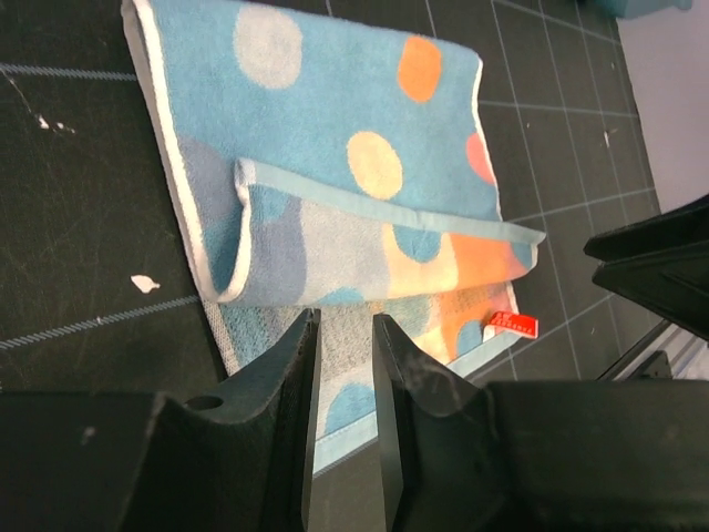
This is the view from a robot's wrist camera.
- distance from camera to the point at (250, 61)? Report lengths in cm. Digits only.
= 23.2
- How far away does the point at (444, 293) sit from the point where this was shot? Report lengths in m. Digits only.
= 0.313
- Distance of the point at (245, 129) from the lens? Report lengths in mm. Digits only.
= 227
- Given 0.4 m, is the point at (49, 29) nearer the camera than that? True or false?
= true
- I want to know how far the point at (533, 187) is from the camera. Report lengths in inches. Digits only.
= 16.5
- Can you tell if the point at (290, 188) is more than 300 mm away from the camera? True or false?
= false
